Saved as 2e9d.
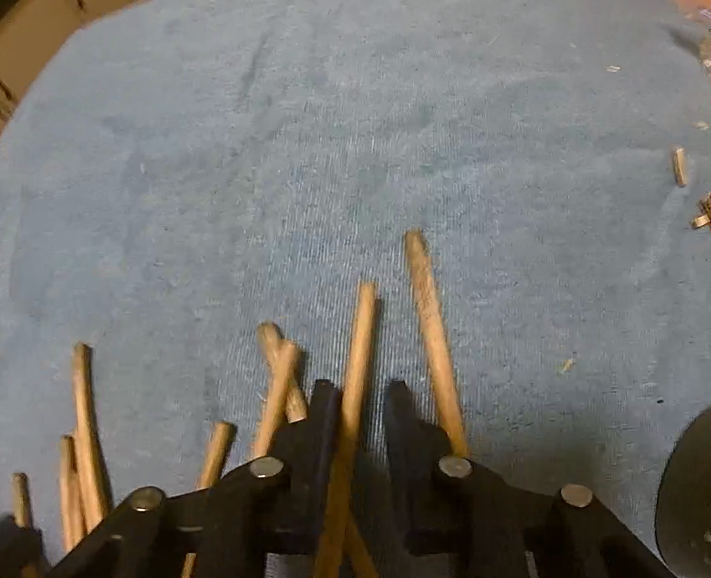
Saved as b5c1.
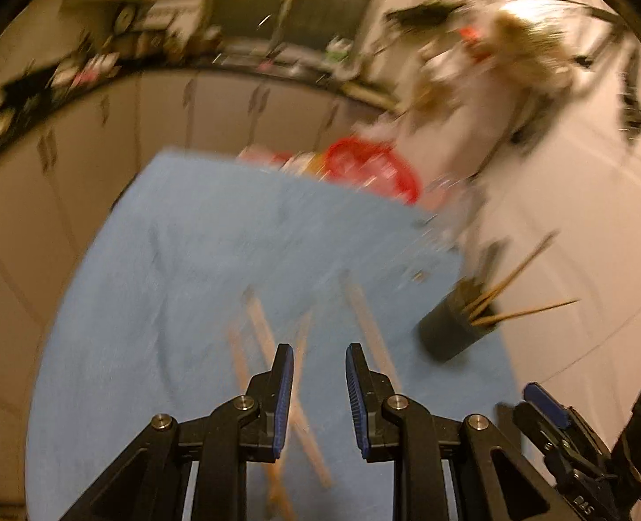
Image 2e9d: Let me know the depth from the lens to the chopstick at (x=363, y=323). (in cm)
approximately 13.4 centimetres
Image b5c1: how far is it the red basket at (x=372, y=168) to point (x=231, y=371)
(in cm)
approximately 71.1 centimetres
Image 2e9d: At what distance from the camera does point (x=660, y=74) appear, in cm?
approximately 16.3 centimetres
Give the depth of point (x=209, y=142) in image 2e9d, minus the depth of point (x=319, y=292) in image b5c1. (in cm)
-17.6 centimetres
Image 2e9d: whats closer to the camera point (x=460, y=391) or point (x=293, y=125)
point (x=460, y=391)
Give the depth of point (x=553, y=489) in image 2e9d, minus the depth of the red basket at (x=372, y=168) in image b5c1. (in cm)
-67.2 centimetres
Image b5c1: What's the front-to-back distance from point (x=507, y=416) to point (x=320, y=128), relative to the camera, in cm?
approximately 106.2 centimetres
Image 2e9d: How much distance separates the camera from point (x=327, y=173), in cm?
approximately 16.2 centimetres
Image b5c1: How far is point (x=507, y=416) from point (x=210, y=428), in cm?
approximately 44.1 centimetres
